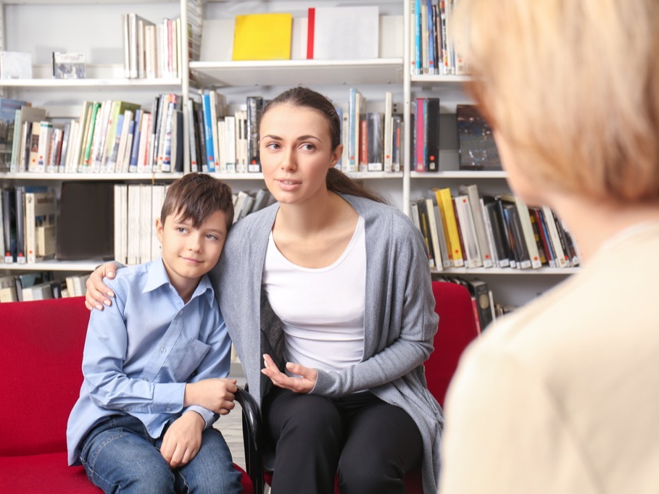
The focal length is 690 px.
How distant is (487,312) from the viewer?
3197 mm

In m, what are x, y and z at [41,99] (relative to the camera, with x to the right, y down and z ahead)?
(-1.46, -0.75, 3.54)

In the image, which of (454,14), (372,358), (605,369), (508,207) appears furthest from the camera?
(508,207)

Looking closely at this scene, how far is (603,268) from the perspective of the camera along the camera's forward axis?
1.39 ft

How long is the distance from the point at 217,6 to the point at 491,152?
1524 millimetres

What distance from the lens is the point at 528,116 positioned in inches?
17.3

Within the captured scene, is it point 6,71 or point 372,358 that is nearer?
point 372,358

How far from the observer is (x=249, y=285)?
1651mm

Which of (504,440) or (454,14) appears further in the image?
(454,14)

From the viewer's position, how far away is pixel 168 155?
3.09m

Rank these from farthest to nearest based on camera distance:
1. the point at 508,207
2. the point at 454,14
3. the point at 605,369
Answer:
1. the point at 508,207
2. the point at 454,14
3. the point at 605,369

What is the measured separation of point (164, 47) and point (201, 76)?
8.5 inches

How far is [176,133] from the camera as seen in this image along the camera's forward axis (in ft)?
10.1

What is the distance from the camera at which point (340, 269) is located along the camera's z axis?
5.37 feet

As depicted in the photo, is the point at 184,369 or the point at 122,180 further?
the point at 122,180

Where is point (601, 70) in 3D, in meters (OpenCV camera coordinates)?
(0.16, -0.11, 0.42)

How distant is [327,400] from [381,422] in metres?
0.13

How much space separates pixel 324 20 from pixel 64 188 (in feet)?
4.76

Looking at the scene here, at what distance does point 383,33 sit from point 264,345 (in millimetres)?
2038

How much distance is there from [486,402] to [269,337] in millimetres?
1319

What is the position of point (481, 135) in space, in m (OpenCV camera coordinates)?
(0.69, -0.51, 3.15)

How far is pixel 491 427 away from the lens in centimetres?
41

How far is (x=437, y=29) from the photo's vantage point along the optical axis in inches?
117
